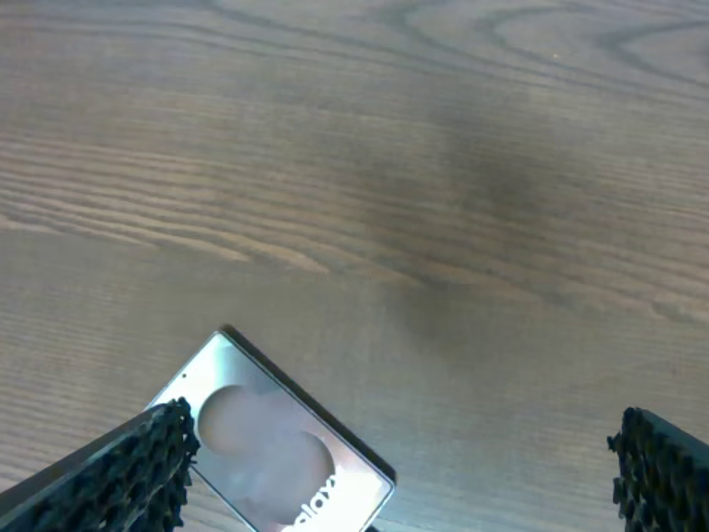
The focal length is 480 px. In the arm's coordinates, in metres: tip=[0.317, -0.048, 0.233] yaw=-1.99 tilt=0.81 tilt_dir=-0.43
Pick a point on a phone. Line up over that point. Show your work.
Phone: pixel (272, 461)
Going straight down, the gripper lands at: (410, 440)
Offset right in the image ≈ -0.090 m
Offset up in the image ≈ -0.015 m
Image right, in the arm's axes = (cos(yaw), sin(yaw)) = (cos(-1.99), sin(-1.99)) = (-0.407, -0.913)
Image up, in the arm's axes = (-sin(yaw), cos(yaw)) = (0.913, -0.407)
Move = offset right · image right + offset up · image up = -0.090 · (-0.407, -0.913) + (-0.015) · (0.913, -0.407) = (0.023, 0.088) m
Target = tip + move = (0.317, -0.048) + (0.023, 0.088) = (0.340, 0.040) m
Length of the move = √(0.023² + 0.088²) = 0.091 m
Lined up already (within 0.02 m)? 0.091 ≥ 0.02, so no
